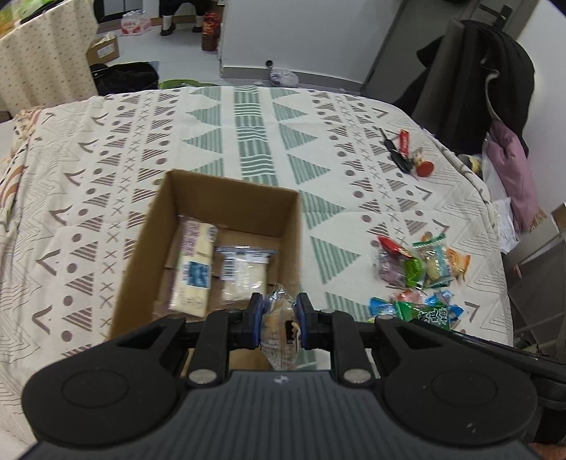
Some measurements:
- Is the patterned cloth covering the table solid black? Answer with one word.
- No
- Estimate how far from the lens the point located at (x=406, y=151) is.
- 51.5 centimetres
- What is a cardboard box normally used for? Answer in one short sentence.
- It is normally used for holding, storing or shipping things.
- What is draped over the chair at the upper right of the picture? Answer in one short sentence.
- It is a dark piece of clothing that looks like a jacket.
